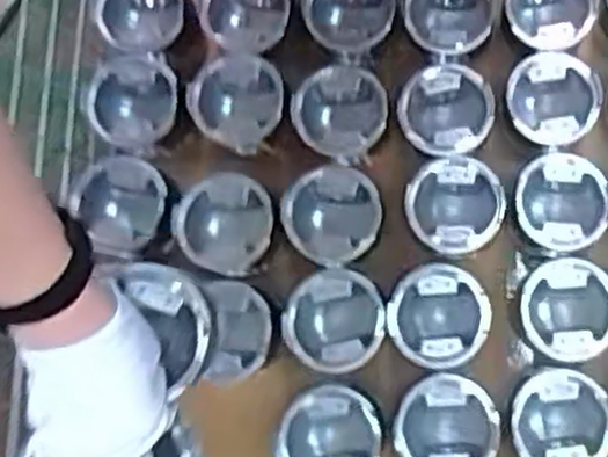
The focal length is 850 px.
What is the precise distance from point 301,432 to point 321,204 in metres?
0.23

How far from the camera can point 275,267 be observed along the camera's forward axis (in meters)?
0.97

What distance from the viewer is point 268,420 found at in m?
1.00

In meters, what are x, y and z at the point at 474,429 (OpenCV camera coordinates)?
(0.172, 0.199, 0.870)

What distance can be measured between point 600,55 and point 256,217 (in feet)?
1.42

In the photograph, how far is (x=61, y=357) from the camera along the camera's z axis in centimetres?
56.8

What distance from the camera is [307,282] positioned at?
2.895 ft

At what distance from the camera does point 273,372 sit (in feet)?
3.27

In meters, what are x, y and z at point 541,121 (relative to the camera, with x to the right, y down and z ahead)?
(0.252, -0.112, 0.874)

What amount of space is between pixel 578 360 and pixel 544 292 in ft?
0.26

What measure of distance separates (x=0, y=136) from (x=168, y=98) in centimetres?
54.2

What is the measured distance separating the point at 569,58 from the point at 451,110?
0.14 m

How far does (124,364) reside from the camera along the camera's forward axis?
57.9 cm

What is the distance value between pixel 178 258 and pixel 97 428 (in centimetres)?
38.3

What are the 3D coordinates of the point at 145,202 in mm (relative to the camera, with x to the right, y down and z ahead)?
(-172, -33, 996)

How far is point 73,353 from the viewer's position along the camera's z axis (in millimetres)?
565

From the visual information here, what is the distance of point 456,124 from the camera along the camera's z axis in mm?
917

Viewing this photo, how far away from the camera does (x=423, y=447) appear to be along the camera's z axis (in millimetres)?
885

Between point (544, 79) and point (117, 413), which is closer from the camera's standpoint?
point (117, 413)
